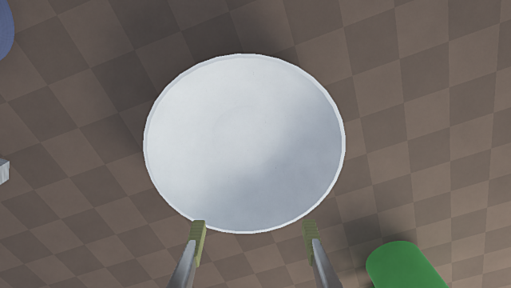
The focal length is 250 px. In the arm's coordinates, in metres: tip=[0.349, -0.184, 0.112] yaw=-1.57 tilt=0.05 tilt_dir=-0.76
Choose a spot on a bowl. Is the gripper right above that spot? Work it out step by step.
Bowl: pixel (244, 143)
Where the gripper would land: (249, 138)
Offset right in the image ≈ -0.005 m
Offset up in the image ≈ -0.006 m
Image right, in the arm's axes = (cos(yaw), sin(yaw)) = (cos(-1.57), sin(-1.57)) = (0.001, -1.000)
Image up, in the arm's axes = (-sin(yaw), cos(yaw)) = (1.000, 0.001)
Move = offset right × image right + offset up × image up = -0.005 × (0.001, -1.000) + (-0.006) × (1.000, 0.001) = (-0.006, 0.005) m
Target = tip + move = (0.349, -0.184) + (-0.006, 0.005) = (0.343, -0.179) m
Distance to move = √((-0.006)² + 0.005²) = 0.008 m
Lined up (within 0.02 m)? 0.008 < 0.02, so yes
